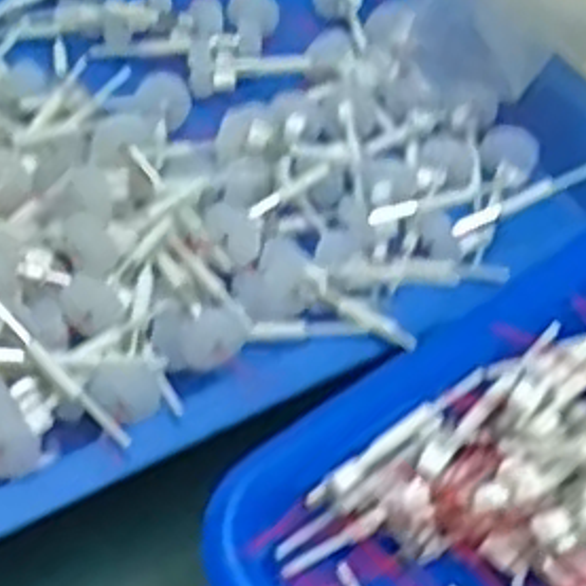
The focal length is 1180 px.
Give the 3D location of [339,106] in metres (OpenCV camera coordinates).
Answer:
(0.017, -0.070, 0.466)

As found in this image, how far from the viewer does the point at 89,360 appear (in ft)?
1.146

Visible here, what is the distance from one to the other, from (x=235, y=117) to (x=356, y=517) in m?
0.182

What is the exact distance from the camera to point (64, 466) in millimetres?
331

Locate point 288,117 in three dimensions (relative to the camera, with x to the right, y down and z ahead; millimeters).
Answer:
(-2, -65, 454)

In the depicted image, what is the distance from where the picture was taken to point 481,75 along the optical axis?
47.1cm

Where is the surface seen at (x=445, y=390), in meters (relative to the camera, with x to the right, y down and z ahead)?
(0.041, 0.027, 0.321)

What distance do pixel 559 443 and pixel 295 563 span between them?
0.075m

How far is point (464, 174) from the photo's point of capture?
1.487 feet

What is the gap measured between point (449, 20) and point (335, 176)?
85mm

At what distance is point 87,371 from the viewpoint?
1.136 ft

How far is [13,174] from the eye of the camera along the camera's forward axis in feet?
1.267

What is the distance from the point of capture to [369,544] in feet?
0.992

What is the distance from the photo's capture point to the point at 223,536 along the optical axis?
277 millimetres

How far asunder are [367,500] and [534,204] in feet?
0.553

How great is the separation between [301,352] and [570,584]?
111 millimetres

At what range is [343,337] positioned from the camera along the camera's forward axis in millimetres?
370

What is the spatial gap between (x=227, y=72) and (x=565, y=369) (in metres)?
0.211
